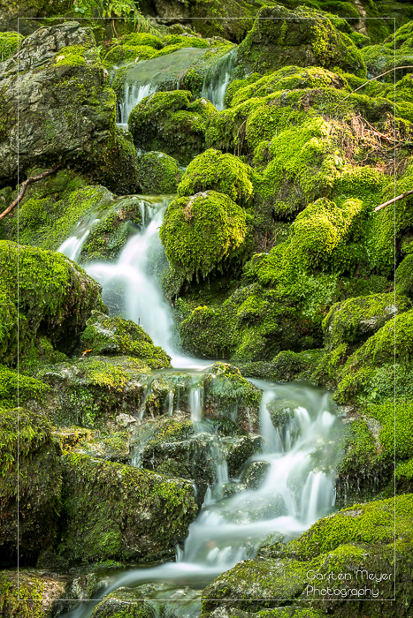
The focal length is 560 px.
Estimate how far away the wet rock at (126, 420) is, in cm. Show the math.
Edge pixels: (115, 420), (137, 420)
Physical size ≈ 24.1 cm
Size in the image = 137 - 115 = 22 px
Depth = focal length · physical size / size in the image = 560 · 24.1 / 22 = 613.5 cm
